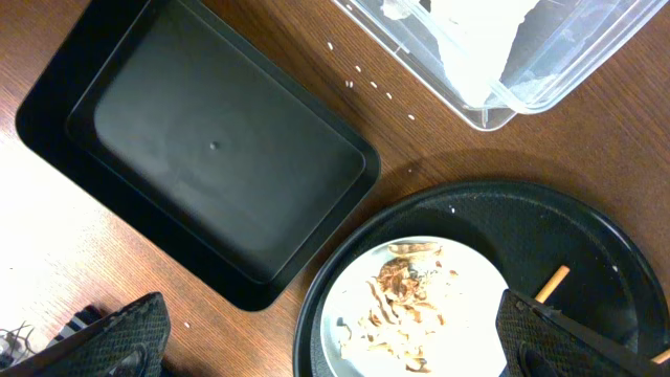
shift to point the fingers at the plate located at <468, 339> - Right 0.134 m, down 0.214 m
